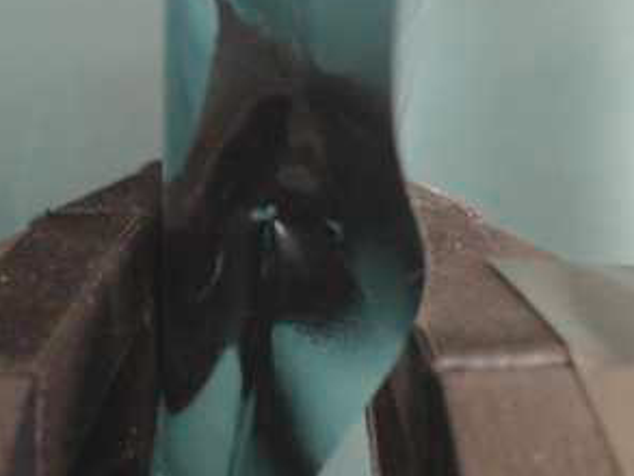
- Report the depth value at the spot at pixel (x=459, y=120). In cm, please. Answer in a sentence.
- The estimated depth of the spot at pixel (x=459, y=120) from the camera is 18.1 centimeters.
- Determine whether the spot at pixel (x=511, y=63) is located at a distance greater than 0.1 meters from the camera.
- yes
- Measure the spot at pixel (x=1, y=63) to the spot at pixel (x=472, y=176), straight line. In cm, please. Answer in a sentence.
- The direct distance between the spot at pixel (x=1, y=63) and the spot at pixel (x=472, y=176) works out to 6.3 centimeters.
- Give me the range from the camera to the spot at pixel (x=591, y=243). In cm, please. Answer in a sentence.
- The estimated depth of the spot at pixel (x=591, y=243) from the camera is 17.6 centimeters.
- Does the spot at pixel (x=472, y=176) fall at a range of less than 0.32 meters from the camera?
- yes
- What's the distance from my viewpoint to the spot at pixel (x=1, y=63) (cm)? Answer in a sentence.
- The spot at pixel (x=1, y=63) is at a depth of 17.7 centimeters.
